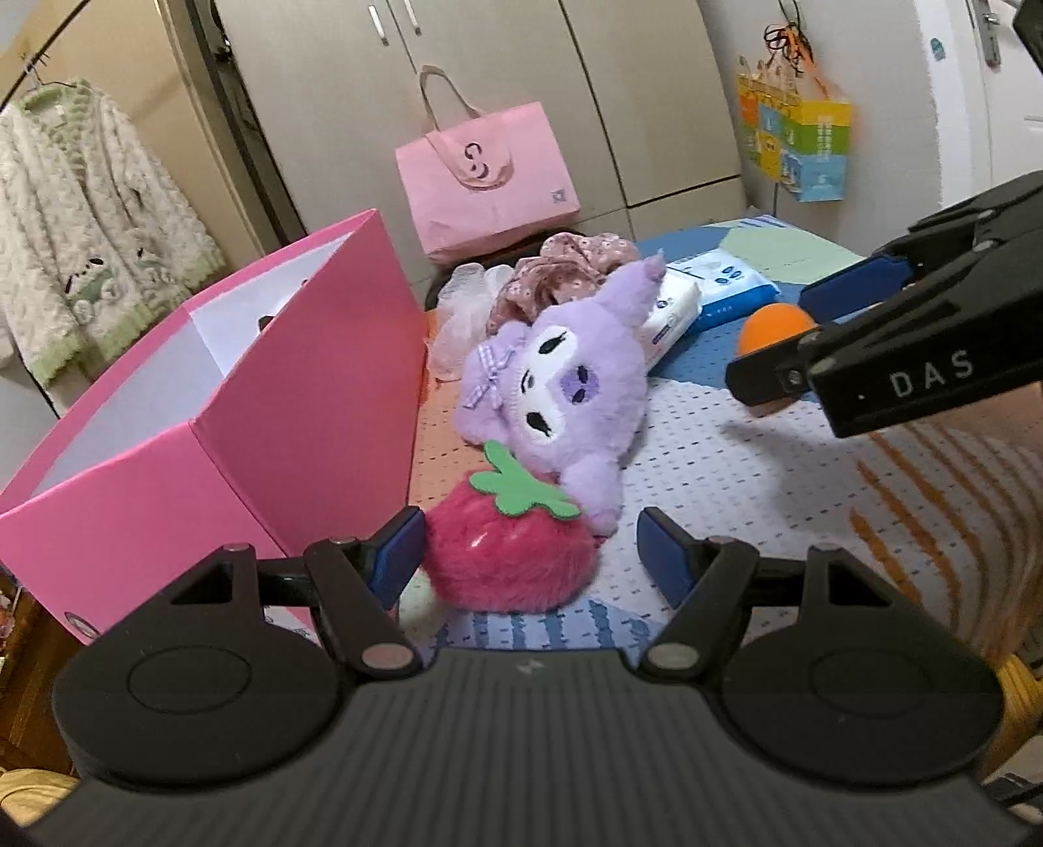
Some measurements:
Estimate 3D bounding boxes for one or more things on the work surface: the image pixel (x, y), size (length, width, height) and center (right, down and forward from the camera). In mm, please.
1. red plush strawberry: [506, 539]; [45, 37, 43]; [-3, 44, 152] mm

